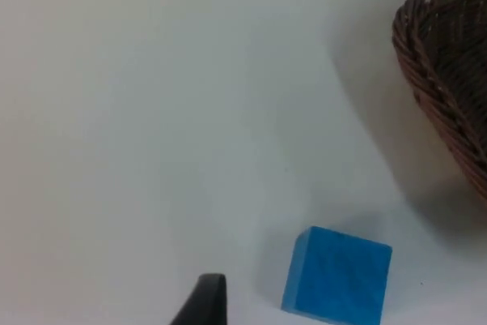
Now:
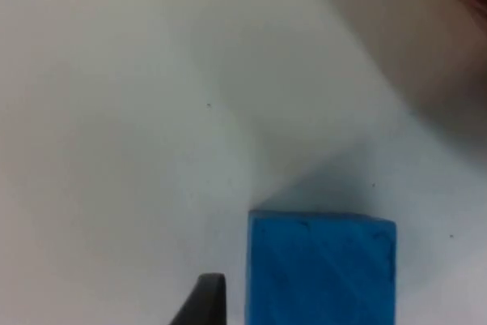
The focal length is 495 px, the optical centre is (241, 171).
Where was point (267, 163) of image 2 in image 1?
[313, 210]
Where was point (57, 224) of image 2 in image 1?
[175, 216]
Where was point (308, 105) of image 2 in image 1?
[345, 182]
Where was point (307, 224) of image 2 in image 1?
[341, 235]
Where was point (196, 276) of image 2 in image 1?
[254, 270]
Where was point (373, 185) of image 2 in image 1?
[377, 240]
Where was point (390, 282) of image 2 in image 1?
[383, 279]
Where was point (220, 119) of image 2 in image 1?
[289, 178]
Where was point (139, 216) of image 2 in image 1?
[227, 224]
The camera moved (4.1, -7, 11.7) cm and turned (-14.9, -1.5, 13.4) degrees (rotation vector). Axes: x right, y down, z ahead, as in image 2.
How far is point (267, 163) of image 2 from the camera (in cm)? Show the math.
Match in image 1: (313, 210)
Lens distortion: small
With the camera's turn undone = (313, 210) rotated by (14.9, 1.5, -13.4) degrees = (320, 61)
Disparity in y = 61 − 163 = -102 px
Pixels from centre = 61 − 171 = -110 px
Depth = (focal length × move down − pixels from centre × move ahead) ÷ disparity = (495 × (-7) − (-110) × 11.7) ÷ (-102) = (-3465 − (-1287)) ÷ (-102) = -2178 ÷ (-102) = 21.4 cm
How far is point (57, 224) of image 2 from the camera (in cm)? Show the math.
Match in image 1: (175, 216)
Lens distortion: small
With the camera's turn undone = (175, 216) rotated by (14.9, 1.5, -13.4) degrees = (185, 100)
Disparity in x = 185 − 57 = 128 px
Pixels from centre = 185 − 241 = -56 px
Depth = (focal length × move right − pixels from centre × move ahead) ÷ disparity = (495 × 4.1 − (-56) × 11.7) ÷ 128 = (2029.5 − (-655.2)) ÷ 128 = 2684.7 ÷ 128 = 21.0 cm
